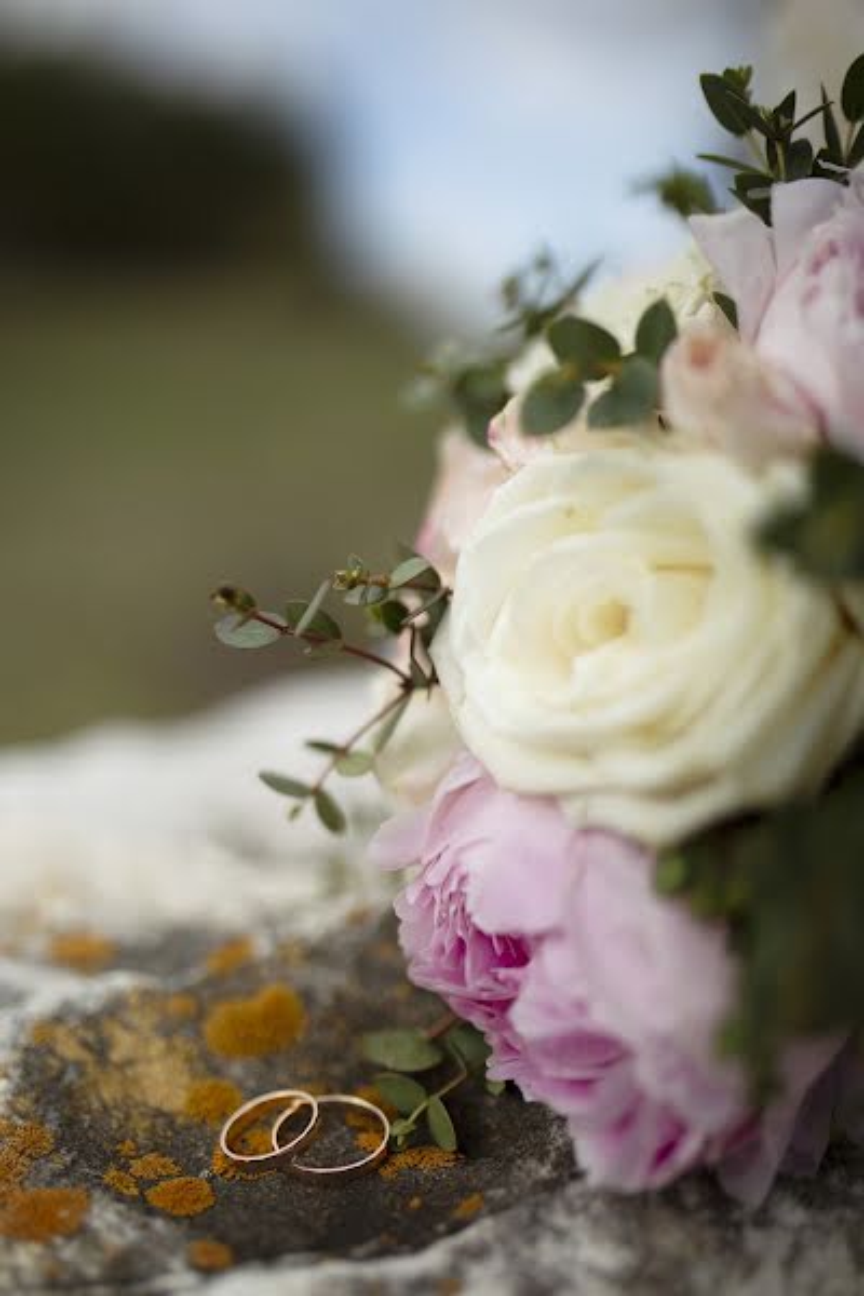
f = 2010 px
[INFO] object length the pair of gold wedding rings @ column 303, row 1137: 3.4 cm
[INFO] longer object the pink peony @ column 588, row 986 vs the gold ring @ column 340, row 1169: The pink peony
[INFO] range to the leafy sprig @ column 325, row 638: 37.7 cm
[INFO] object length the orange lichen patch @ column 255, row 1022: 2.2 cm
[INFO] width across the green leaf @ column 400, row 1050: 0.8 cm
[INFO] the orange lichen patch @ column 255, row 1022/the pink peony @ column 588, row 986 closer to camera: The pink peony
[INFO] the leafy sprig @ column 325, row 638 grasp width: 4.9 cm
